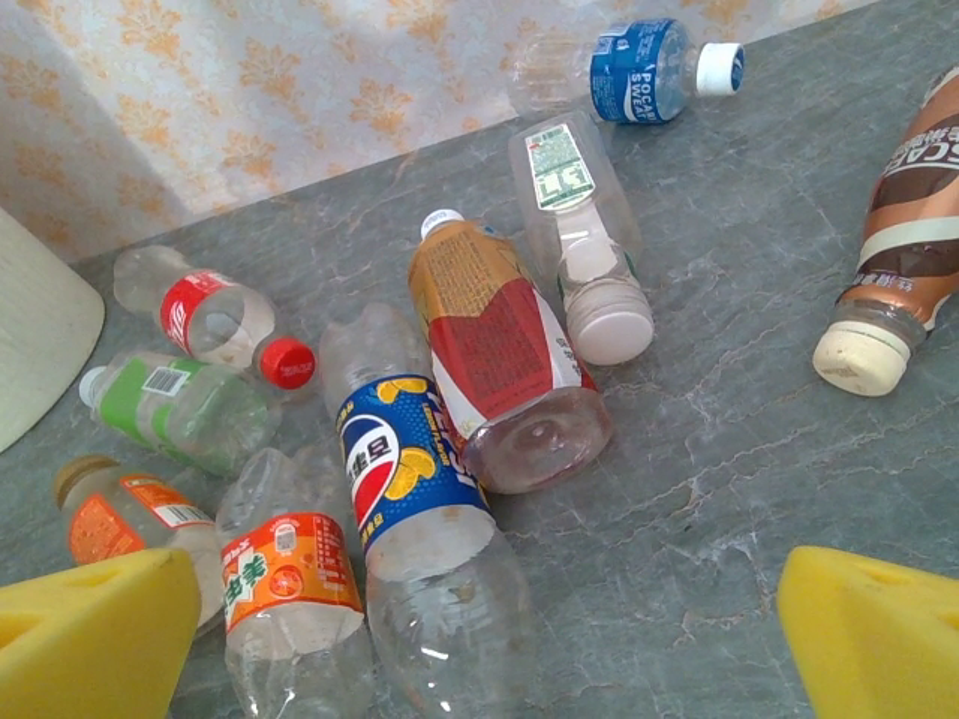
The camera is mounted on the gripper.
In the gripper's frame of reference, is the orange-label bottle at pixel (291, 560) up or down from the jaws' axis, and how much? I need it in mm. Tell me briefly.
Move the gripper 113mm down.
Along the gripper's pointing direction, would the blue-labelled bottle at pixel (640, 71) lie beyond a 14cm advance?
yes
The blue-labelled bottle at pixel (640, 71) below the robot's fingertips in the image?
No.
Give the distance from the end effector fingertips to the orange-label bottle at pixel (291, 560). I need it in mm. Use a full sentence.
The gap from the gripper tips to the orange-label bottle at pixel (291, 560) is around 181mm.
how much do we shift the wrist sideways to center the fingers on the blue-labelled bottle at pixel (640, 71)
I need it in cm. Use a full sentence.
The horizontal offset in the image from the tool tip to the blue-labelled bottle at pixel (640, 71) is 9.8cm right.
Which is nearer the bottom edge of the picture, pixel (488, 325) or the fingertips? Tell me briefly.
The fingertips are nearer the bottom of the picture than pixel (488, 325).
